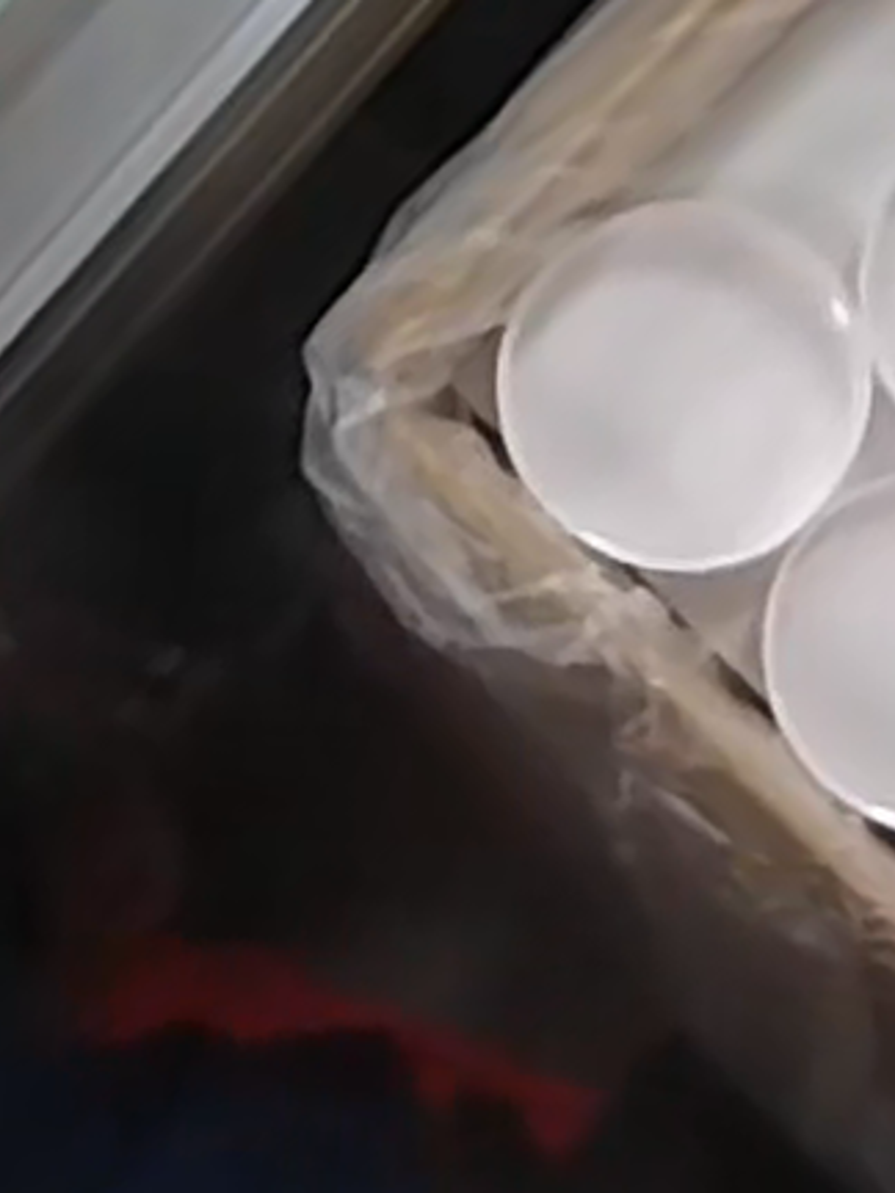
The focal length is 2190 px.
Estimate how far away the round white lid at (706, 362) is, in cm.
47.1
